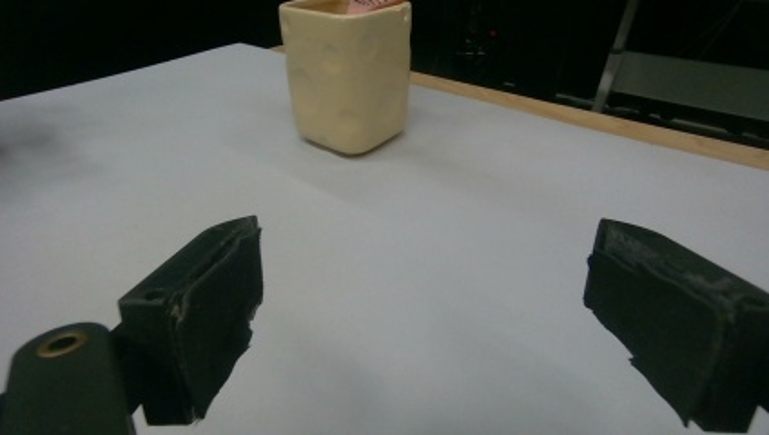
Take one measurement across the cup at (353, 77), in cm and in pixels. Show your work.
True size ≈ 10.0 cm
Endpoints: (287, 77), (408, 77)
Size in pixels = 408 − 287 = 121 px
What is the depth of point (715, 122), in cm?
144.3
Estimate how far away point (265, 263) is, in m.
0.235
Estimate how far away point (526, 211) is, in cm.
27.4
